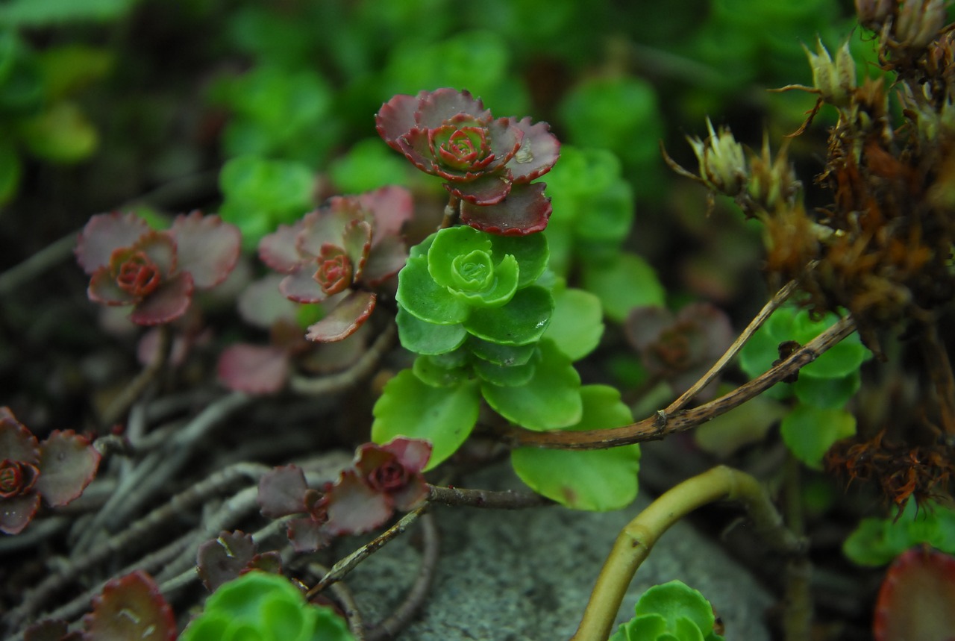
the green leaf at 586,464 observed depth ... 20 cm
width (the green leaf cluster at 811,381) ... 2 cm
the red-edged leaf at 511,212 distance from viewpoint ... 19 cm
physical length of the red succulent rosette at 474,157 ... 3 cm
